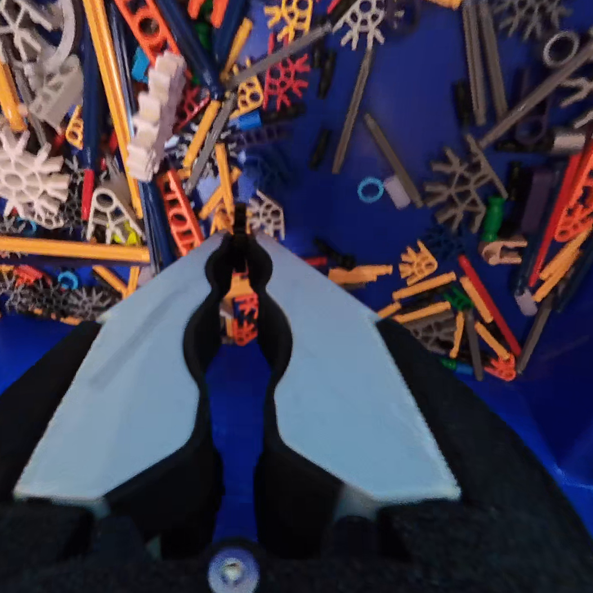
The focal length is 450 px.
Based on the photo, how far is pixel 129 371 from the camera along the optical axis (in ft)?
0.264

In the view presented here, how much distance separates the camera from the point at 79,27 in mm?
135

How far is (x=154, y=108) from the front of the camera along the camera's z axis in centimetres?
12.1

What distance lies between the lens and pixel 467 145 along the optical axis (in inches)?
6.50

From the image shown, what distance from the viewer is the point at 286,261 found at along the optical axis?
0.380 ft

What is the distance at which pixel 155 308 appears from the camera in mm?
96

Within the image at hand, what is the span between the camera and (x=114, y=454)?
6.7 centimetres

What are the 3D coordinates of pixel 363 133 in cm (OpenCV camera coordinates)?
(2.2, -5.8, 16.2)

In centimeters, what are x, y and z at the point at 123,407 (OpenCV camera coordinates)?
(-3.0, 1.8, 7.4)

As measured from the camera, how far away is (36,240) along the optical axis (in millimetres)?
176

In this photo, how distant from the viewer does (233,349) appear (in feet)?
0.711

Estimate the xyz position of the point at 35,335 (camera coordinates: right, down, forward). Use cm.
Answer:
(-12.6, 1.8, 20.3)
